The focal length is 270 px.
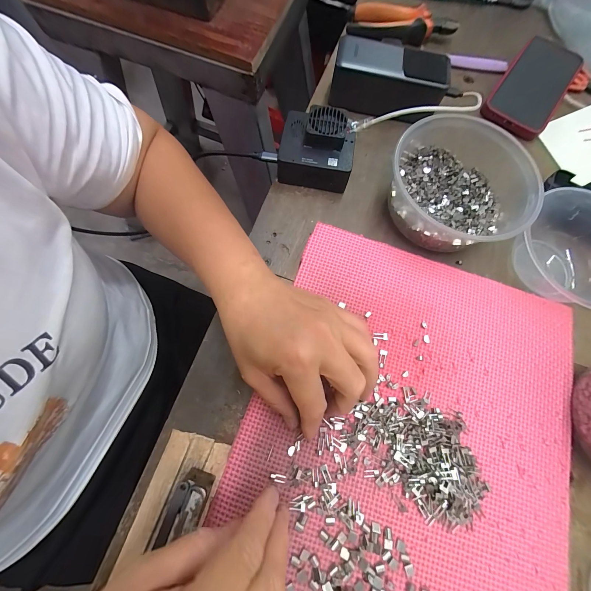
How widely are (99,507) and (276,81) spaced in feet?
2.822

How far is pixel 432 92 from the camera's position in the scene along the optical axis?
1.023ft

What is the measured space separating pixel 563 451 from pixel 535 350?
0.276ft

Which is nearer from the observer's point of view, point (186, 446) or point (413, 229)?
point (186, 446)

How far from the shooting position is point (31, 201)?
17.5 centimetres

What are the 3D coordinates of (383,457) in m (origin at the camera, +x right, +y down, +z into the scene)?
(0.070, 0.129, 0.215)

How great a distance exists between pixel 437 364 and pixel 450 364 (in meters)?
0.011

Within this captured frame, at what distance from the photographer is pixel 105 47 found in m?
0.470

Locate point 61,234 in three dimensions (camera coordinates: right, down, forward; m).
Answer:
(-0.173, -0.045, 0.198)

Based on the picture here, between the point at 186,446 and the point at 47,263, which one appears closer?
the point at 47,263

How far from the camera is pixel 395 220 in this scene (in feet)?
0.919

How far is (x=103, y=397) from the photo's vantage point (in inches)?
10.88

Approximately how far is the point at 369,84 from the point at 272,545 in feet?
1.418

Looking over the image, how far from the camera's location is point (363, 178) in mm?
321

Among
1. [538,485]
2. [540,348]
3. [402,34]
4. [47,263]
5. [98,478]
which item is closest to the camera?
[47,263]

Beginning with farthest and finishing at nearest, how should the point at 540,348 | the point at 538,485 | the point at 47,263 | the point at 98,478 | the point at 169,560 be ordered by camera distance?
the point at 98,478 > the point at 540,348 > the point at 538,485 > the point at 47,263 > the point at 169,560

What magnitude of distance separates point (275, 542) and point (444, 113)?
381 millimetres

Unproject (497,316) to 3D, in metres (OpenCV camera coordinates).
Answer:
(0.194, 0.020, 0.258)

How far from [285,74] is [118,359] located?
67.4cm

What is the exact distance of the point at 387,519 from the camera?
0.674 ft

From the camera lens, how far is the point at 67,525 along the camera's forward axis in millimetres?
308

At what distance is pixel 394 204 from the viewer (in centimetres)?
27.5

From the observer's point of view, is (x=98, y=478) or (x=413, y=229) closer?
(x=413, y=229)
